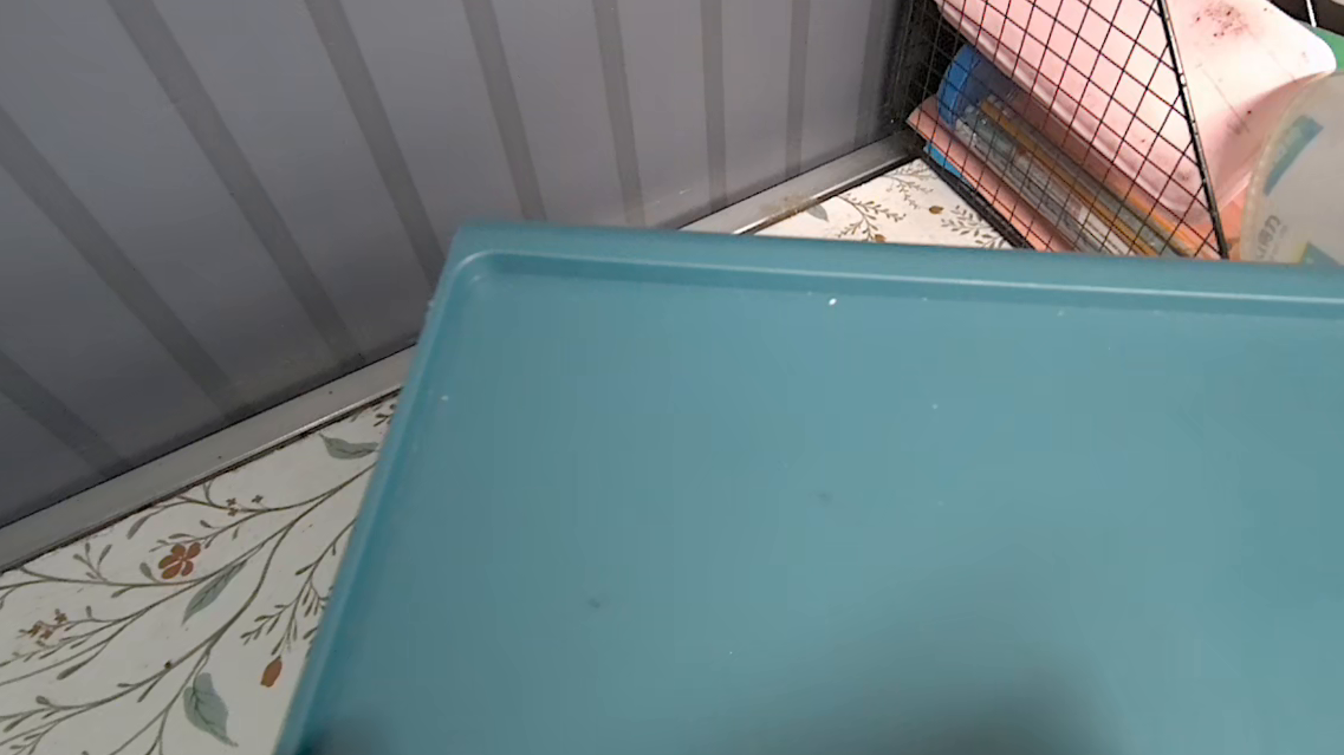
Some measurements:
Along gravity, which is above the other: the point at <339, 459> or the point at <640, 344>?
The point at <640, 344>.

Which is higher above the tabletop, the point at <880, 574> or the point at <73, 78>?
The point at <880, 574>.

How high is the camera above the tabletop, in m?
Roughly 0.336m.

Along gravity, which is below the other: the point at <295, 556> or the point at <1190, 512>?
The point at <295, 556>.

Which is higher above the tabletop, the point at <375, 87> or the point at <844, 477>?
The point at <844, 477>.

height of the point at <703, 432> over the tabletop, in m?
Roughly 0.221m.

